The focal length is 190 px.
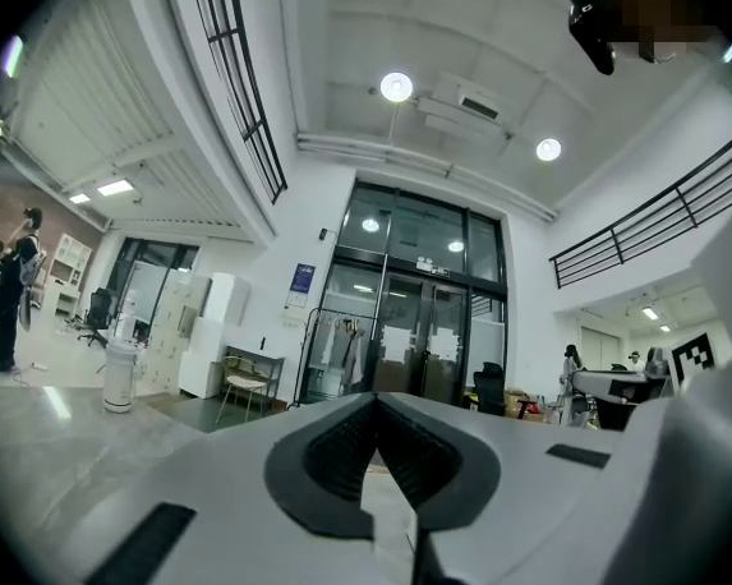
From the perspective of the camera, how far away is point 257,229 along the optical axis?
246.0 cm

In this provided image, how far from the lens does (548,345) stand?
9.183 ft

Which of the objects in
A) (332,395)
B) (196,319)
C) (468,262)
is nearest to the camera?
(196,319)

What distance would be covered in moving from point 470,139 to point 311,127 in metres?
3.21

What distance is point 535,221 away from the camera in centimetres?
366.2

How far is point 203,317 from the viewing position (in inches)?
83.37

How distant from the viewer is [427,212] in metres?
3.79

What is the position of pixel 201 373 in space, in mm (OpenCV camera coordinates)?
(-2033, 966, 1855)

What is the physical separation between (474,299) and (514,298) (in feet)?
2.62

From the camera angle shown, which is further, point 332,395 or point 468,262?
point 468,262

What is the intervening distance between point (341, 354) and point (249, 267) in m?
1.96

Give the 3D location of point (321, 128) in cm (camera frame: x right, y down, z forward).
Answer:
(-105.1, -376.0, 364.9)

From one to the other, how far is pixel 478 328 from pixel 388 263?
199.2 centimetres

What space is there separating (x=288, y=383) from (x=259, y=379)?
1.286 ft

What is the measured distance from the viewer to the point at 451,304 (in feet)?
10.42

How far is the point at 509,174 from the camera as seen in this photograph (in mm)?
3509

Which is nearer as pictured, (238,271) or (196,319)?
(196,319)

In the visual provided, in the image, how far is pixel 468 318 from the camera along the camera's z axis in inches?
121.57

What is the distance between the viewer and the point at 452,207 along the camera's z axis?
152.81 inches

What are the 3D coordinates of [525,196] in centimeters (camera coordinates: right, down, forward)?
(346.7, -217.6, 324.9)

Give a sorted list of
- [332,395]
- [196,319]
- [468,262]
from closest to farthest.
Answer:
[196,319], [332,395], [468,262]

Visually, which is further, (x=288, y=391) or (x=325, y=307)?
(x=325, y=307)

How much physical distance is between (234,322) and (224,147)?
83.01 inches
